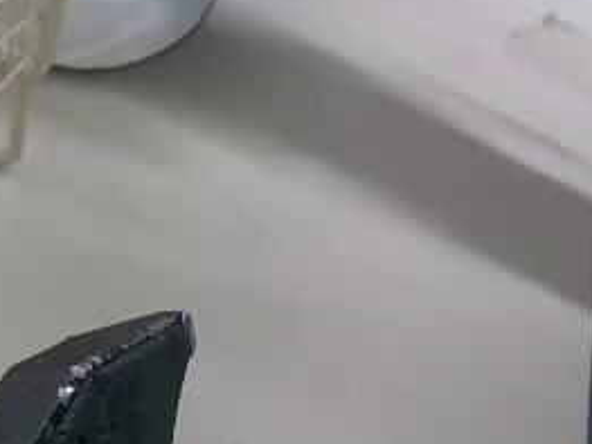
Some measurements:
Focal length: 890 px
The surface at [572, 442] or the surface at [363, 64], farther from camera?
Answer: the surface at [363, 64]
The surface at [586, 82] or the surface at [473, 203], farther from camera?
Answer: the surface at [586, 82]
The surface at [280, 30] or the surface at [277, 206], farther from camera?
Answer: the surface at [280, 30]
